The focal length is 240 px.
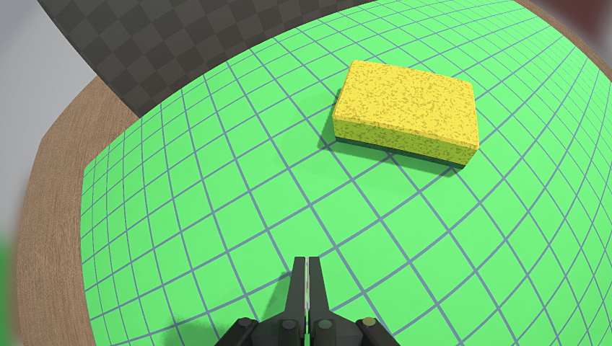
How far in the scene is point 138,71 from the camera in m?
0.441

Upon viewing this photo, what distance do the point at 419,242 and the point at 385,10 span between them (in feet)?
1.023

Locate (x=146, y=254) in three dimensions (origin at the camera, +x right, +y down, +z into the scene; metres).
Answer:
(-0.141, 0.073, 0.168)

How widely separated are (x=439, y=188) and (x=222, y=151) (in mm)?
179

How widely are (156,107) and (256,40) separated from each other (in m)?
0.400

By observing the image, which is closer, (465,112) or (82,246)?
(465,112)

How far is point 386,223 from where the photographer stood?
14.7 cm

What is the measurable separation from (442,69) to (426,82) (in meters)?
0.076

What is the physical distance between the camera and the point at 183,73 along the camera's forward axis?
519 mm

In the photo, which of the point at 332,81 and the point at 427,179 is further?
the point at 332,81

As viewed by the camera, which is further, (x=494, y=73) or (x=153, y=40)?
(x=153, y=40)

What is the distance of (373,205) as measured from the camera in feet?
0.505

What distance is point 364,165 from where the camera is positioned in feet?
0.553

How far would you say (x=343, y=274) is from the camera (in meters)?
0.137

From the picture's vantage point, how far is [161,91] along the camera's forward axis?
0.518 m

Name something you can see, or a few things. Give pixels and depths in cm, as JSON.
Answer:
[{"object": "sponge", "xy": [407, 113], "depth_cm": 14.5}]

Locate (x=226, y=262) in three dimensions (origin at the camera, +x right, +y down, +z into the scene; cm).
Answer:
(-5.7, 6.4, 15.4)

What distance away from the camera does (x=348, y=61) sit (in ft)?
0.738
